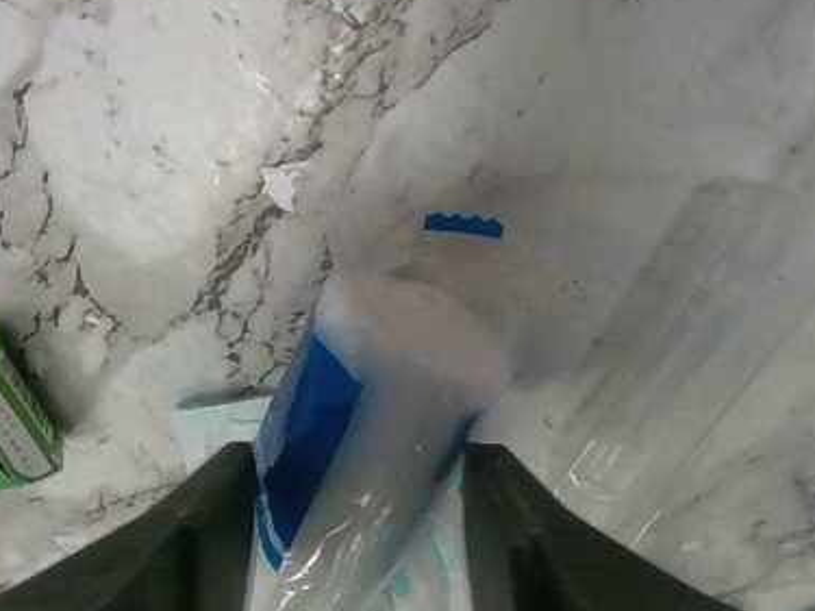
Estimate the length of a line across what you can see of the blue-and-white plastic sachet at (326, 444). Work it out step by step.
True size: about 3.2 cm
Endpoints: (265, 422), (440, 486)
Size in the image = sqrt((440 - 265)^2 + (486 - 422)^2) = 186 px
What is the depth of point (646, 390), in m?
0.155
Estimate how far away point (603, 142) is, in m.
0.134
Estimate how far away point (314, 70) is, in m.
0.140
